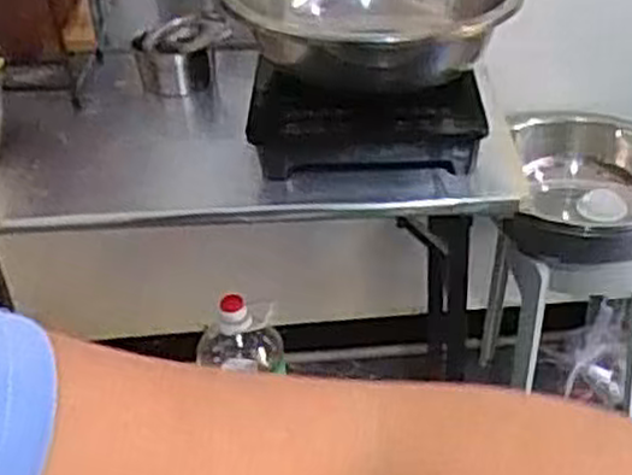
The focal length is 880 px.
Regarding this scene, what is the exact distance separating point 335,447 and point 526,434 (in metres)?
0.058

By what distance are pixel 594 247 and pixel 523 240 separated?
12.1 cm

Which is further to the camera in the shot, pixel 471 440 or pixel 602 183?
pixel 602 183

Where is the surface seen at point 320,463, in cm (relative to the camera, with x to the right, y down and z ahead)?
(0.2, 6.6, 25.5)

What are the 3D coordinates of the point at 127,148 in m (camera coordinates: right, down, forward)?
(-0.275, -0.130, 1.401)

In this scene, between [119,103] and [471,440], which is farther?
[119,103]

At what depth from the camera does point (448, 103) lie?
3.896ft

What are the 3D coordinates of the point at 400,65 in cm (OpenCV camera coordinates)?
(11.4, -22.3, 116.3)

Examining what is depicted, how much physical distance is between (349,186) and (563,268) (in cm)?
47.5

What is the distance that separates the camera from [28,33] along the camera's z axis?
1.334 meters

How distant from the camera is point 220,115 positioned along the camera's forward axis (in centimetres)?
143.4

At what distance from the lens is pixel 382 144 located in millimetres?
1195

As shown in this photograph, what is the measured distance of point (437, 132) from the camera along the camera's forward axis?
3.915ft

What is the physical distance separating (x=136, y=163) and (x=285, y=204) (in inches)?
11.86

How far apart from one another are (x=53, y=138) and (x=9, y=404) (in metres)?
1.198

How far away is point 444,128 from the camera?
1192 mm

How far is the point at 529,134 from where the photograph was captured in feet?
5.566

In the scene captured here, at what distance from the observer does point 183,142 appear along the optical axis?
139.2 cm

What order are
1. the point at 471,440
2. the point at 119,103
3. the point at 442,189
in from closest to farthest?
the point at 471,440 → the point at 442,189 → the point at 119,103

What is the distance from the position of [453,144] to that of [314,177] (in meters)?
0.194

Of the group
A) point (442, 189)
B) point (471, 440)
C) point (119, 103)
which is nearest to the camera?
point (471, 440)

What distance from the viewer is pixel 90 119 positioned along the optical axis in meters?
1.434
